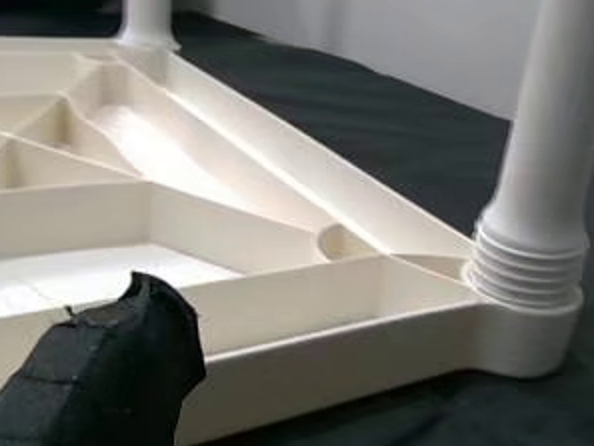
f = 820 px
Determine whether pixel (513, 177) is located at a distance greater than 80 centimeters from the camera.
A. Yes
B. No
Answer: B. No
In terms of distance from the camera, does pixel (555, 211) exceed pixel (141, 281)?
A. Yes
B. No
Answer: A. Yes
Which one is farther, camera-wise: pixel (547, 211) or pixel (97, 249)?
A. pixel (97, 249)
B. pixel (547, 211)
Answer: A. pixel (97, 249)
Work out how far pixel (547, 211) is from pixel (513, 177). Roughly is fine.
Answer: 2 centimeters
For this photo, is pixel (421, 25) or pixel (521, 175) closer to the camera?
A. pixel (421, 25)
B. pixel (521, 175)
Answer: B. pixel (521, 175)
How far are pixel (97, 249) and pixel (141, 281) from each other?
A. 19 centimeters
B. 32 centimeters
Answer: B. 32 centimeters
